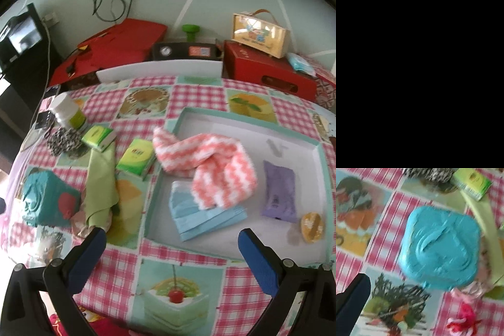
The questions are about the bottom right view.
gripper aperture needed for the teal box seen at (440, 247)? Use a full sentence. To grasp the teal box seen at (440, 247), the gripper must open about 0.084 m.
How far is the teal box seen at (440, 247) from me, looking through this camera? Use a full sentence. The camera is separated from the teal box seen at (440, 247) by 0.167 m.
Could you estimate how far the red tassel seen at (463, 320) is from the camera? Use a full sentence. The estimated depth of the red tassel seen at (463, 320) from the camera is 0.206 m.
